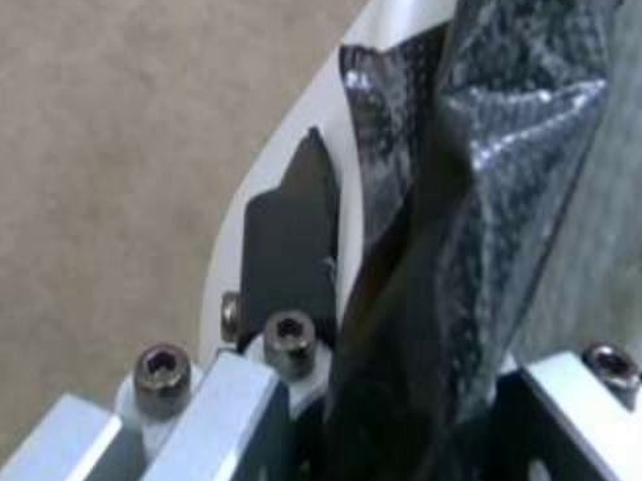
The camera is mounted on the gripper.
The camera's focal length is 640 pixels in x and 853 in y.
Has pixel (415, 476) got more than 22 centimeters of space between it and the camera?
=> Nope
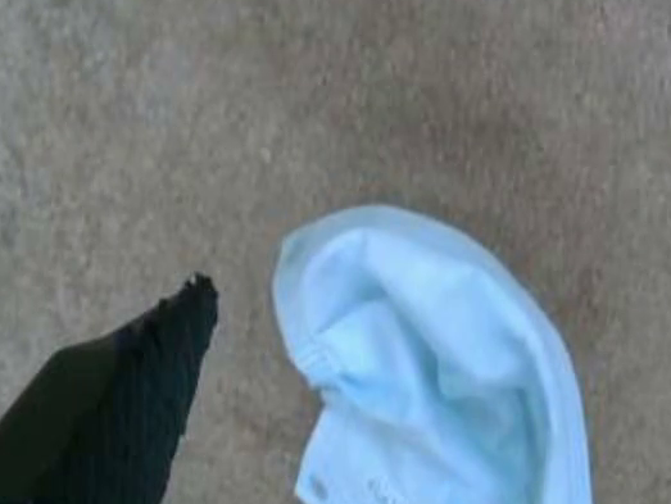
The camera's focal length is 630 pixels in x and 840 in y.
Has the mask at (440, 430) got more than 7 centimeters of space between it and the camera?
=> Yep
